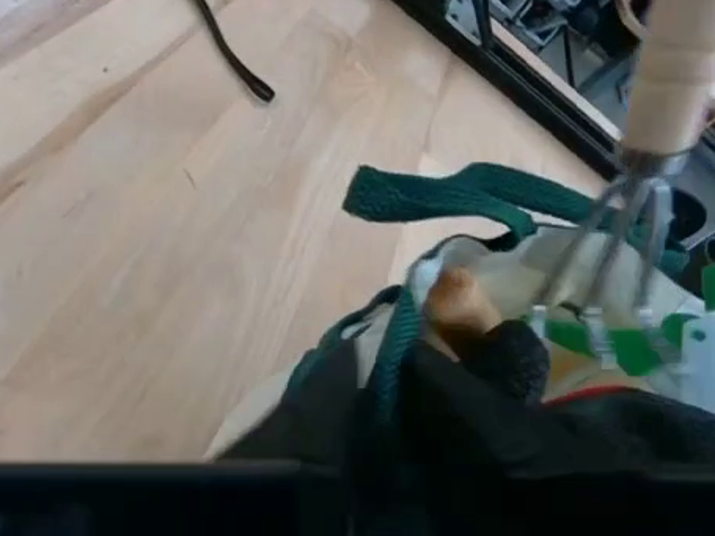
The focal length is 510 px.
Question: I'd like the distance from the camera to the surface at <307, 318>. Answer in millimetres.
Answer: approx. 272 millimetres

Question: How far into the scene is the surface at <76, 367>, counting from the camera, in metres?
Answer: approx. 0.195 metres

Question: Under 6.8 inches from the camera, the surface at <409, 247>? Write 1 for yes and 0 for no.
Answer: 0

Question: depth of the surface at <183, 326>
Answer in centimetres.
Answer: approx. 23.0 centimetres

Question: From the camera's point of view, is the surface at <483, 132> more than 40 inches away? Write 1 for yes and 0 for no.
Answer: 0

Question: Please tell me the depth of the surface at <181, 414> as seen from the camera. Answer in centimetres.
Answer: approx. 20.9 centimetres

